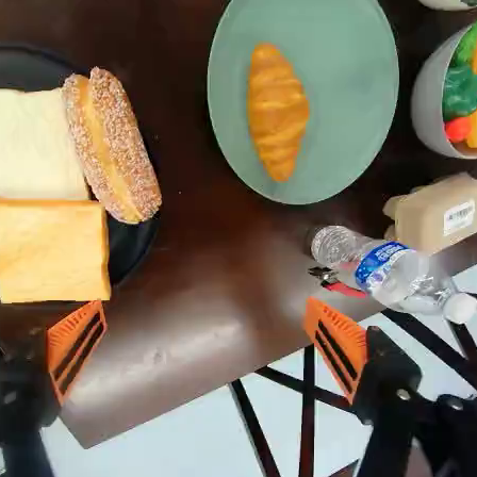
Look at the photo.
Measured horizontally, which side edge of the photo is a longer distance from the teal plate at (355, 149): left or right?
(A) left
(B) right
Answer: A
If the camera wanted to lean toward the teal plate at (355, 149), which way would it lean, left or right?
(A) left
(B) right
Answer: B
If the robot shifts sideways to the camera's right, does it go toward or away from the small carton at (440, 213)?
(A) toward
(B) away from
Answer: A
